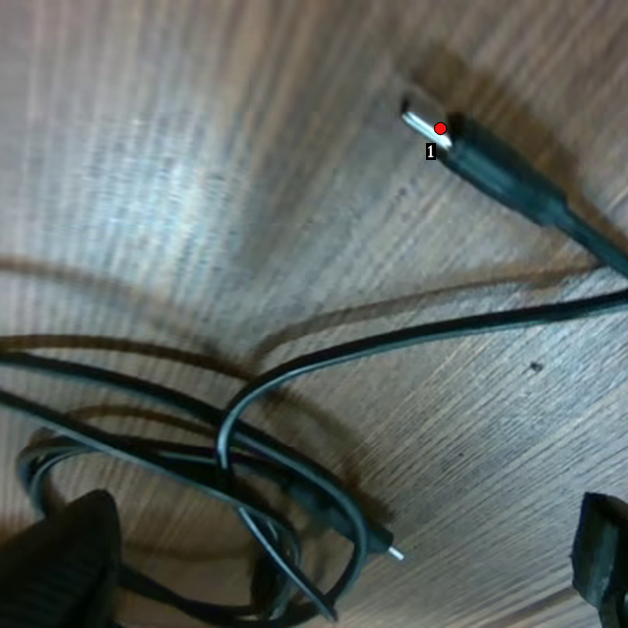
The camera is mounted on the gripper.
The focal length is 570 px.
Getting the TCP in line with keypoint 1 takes one centimetre to the right and six centimetres up.
